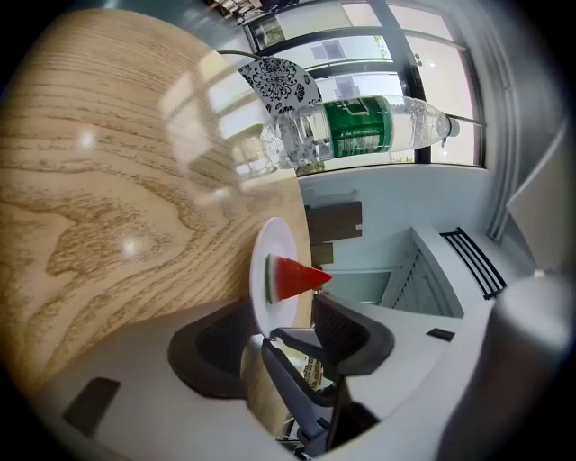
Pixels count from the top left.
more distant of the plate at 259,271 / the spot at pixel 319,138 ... spot at pixel 319,138
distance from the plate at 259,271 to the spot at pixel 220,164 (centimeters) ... 9.7
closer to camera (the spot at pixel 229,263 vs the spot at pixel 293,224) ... spot at pixel 229,263
